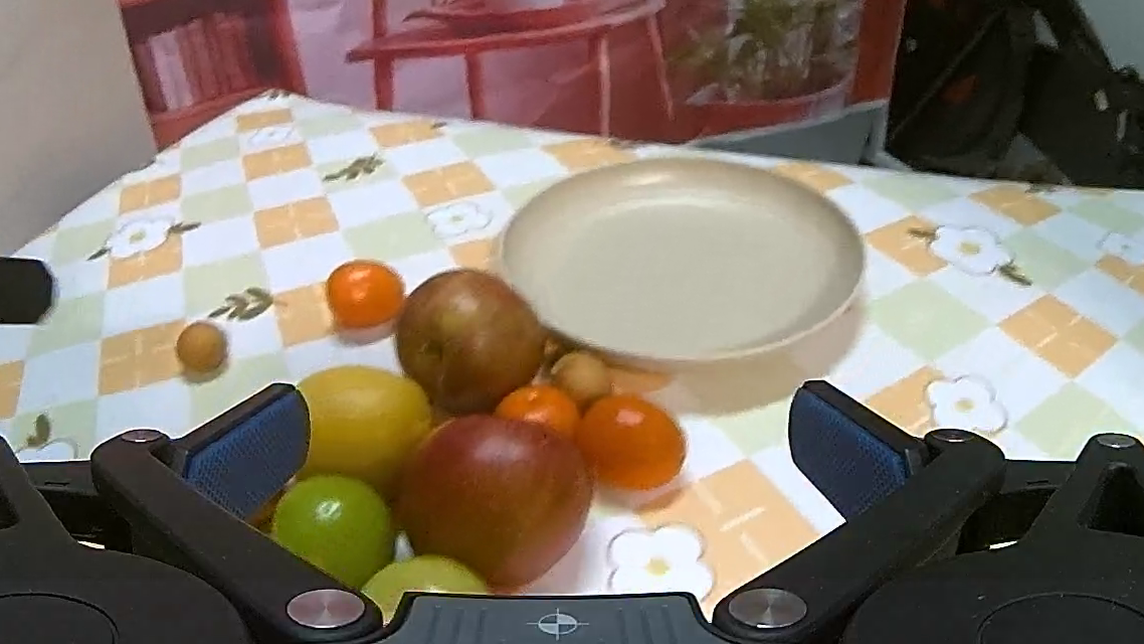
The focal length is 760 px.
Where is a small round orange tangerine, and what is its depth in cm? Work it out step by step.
Location: (362, 292)
Opposite edges: (328, 301), (403, 286)
Size in the image = sqrt((403 - 328)**2 + (301 - 286)**2) = 76 px
True size ~ 4.1 cm
Distance from the camera = focal length * true size / size in the image = 760 * 4.1 / 76 = 41.0 cm
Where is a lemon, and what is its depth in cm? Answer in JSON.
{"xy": [368, 415], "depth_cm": 27.3}
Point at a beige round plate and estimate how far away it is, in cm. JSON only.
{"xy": [652, 261], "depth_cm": 42.7}
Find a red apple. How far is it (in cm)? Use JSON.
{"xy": [496, 496], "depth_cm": 23.1}
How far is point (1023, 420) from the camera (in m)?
0.290
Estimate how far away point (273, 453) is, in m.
0.117
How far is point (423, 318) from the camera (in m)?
0.318
